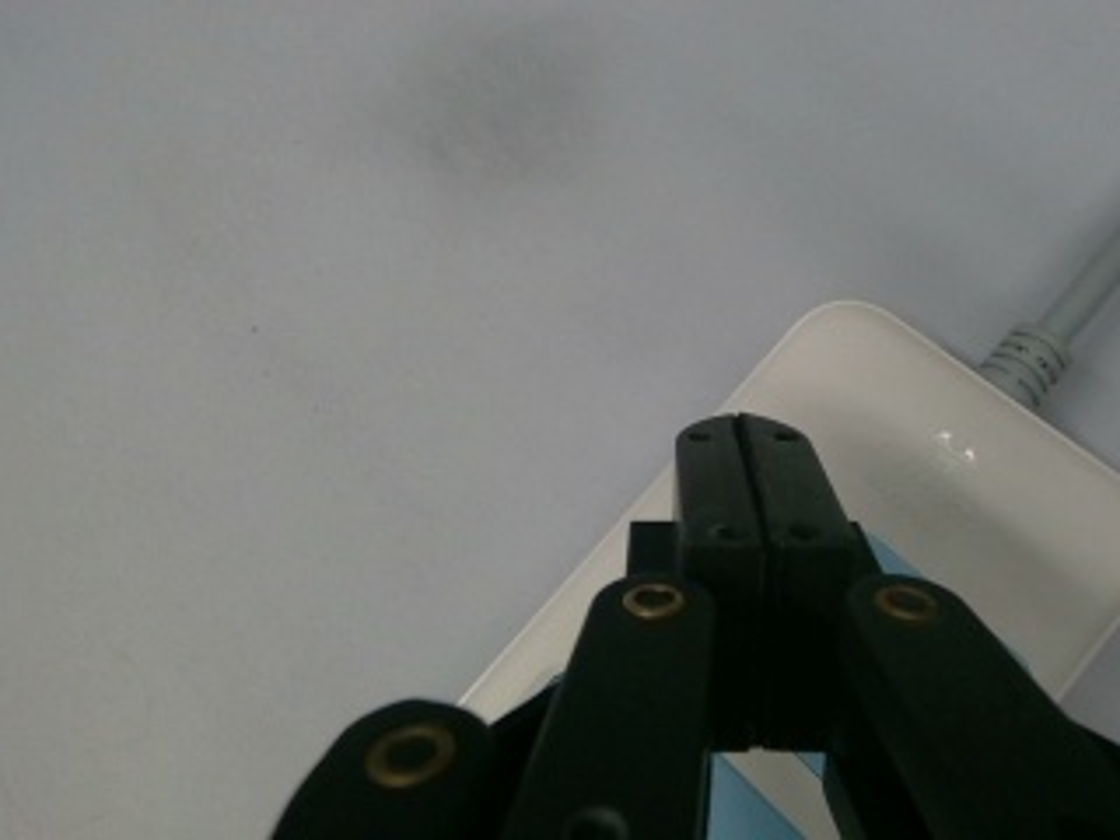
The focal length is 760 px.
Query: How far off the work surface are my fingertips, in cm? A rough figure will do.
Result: Approximately 4 centimetres
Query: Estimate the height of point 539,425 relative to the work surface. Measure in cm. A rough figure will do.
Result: Approximately 0 centimetres
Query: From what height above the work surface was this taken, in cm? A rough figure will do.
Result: Approximately 15 centimetres
